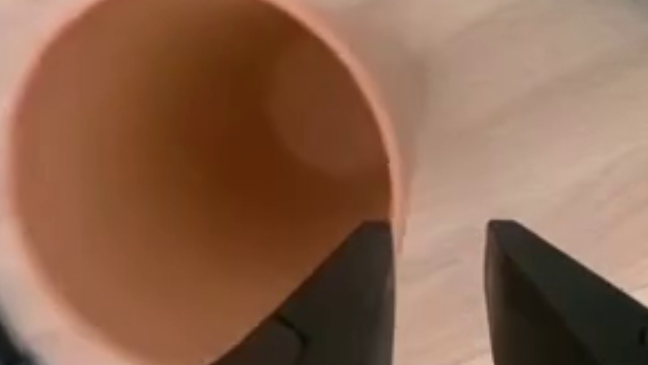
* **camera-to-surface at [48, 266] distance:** 0.163m
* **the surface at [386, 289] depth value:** 0.092m
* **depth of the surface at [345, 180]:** 0.268m
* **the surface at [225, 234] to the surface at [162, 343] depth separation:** 0.050m
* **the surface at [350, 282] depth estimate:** 0.085m
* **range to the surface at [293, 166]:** 0.270m
